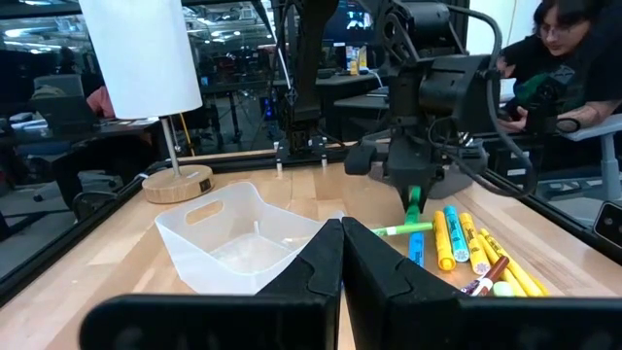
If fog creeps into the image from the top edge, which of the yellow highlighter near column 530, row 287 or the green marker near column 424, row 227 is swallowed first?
The green marker

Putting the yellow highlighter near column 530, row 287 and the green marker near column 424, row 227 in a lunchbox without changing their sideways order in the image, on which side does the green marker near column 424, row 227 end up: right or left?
Left

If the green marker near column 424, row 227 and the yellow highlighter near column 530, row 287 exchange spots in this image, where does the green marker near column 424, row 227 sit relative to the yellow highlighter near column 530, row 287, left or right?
Right

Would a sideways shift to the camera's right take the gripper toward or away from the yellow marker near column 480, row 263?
Toward

